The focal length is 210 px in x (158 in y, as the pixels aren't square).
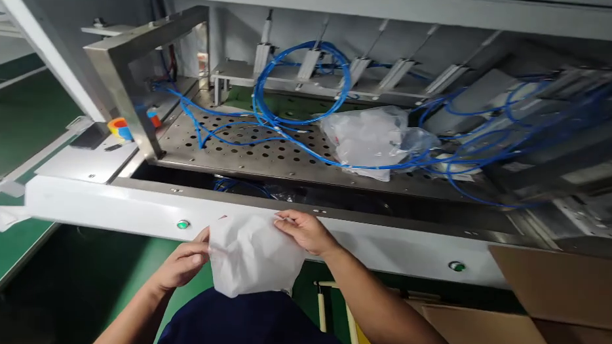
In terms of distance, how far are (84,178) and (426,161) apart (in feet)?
3.250

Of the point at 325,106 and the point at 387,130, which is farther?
the point at 325,106

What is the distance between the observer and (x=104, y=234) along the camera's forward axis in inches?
35.86

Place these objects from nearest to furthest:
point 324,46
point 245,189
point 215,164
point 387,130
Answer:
point 215,164, point 324,46, point 387,130, point 245,189

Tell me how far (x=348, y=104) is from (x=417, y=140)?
0.303 meters

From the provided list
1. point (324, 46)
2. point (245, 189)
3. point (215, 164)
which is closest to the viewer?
point (215, 164)

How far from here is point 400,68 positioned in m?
0.748

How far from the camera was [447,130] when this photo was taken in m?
0.813

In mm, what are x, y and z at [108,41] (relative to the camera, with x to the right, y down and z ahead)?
(-321, -295, 253)

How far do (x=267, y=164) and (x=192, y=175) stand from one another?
0.485 meters

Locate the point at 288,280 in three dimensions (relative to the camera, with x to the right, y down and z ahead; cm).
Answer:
(-3.3, 25.7, 38.4)

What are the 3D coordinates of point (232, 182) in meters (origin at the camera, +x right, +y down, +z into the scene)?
(-0.344, 0.071, 0.929)

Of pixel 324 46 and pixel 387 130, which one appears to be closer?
pixel 324 46

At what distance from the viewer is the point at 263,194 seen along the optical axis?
37.86 inches

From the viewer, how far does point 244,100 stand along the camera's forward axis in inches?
30.62

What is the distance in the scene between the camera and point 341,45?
2.728ft

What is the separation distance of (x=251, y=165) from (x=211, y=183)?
46.9cm

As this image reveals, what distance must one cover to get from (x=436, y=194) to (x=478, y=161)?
16.5 cm

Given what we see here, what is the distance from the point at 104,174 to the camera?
440mm

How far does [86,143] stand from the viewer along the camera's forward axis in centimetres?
47.9

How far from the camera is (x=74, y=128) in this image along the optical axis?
71.5 centimetres

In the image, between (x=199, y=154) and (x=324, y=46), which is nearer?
(x=199, y=154)

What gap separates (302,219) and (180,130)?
1.852 feet
